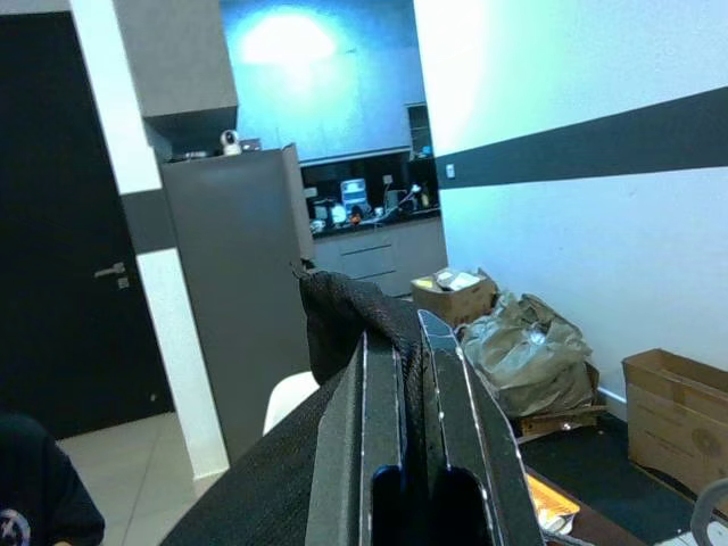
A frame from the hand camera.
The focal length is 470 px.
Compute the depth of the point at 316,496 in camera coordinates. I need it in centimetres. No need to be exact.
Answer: 7 cm
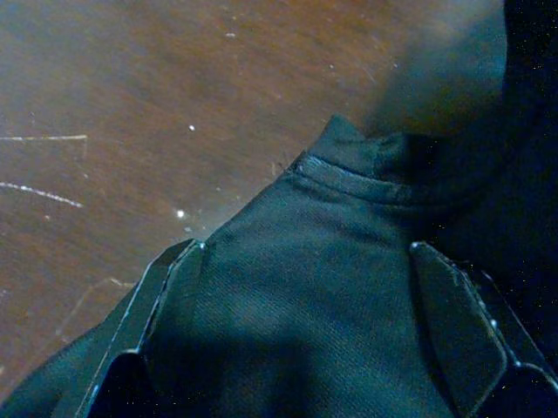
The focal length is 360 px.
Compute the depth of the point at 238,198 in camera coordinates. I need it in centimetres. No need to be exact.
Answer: 13 cm
